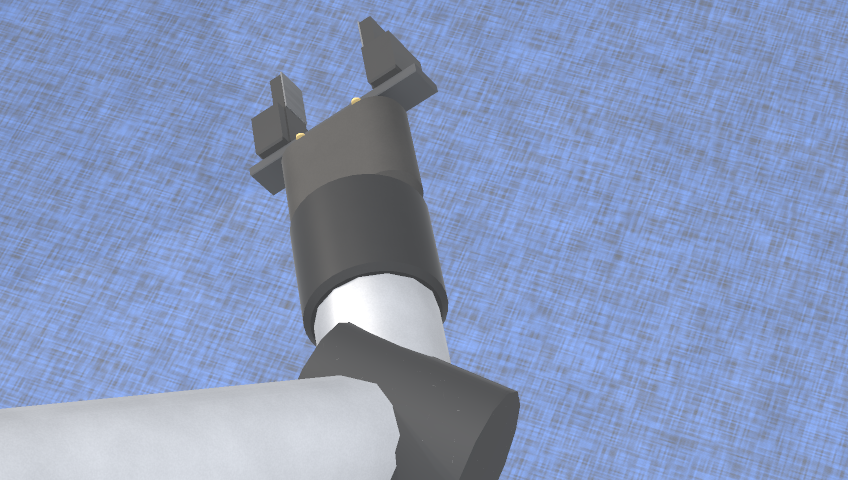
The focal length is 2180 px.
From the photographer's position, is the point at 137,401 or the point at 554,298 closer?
the point at 137,401

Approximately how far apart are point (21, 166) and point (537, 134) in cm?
60.9

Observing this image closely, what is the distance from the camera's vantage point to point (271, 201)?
252.9 cm

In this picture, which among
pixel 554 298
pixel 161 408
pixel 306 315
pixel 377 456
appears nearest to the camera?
pixel 161 408

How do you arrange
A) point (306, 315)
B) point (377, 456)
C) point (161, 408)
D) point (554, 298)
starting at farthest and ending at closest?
point (554, 298) → point (306, 315) → point (377, 456) → point (161, 408)

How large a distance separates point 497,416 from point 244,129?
171.4 centimetres

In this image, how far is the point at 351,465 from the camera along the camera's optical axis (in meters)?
0.881

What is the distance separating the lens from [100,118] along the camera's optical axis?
2.606 meters

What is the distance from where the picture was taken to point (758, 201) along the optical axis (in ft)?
8.296

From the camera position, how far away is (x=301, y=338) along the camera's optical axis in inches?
94.98

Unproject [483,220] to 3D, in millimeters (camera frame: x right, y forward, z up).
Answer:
(69, 2512, 22)

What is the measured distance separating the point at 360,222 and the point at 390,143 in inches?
2.44

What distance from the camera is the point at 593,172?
2555mm

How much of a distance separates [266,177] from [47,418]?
30.8 centimetres

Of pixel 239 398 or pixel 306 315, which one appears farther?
pixel 306 315

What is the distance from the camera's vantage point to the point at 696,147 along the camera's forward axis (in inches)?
101.48

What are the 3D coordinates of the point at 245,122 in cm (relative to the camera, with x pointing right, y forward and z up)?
(-21.3, 260.2, 14.0)

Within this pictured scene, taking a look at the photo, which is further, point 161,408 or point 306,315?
point 306,315

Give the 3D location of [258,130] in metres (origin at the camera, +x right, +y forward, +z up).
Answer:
(-0.083, 1.092, 0.055)

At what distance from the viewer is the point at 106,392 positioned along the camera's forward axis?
2370 millimetres

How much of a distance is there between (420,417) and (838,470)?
1.488m

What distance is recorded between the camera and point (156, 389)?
2372 mm

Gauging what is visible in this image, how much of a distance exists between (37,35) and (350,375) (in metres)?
1.857
